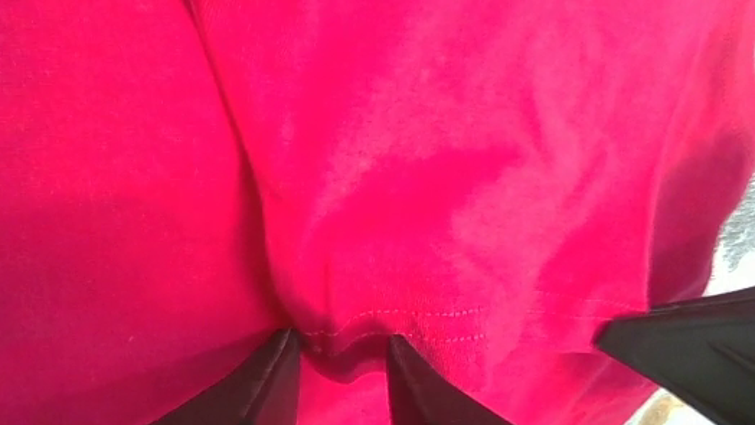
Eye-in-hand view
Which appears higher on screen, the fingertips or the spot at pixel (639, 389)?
The fingertips.
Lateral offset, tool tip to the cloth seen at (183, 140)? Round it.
3 cm to the left.
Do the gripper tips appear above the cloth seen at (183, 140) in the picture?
No.
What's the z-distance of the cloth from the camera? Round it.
12 cm.
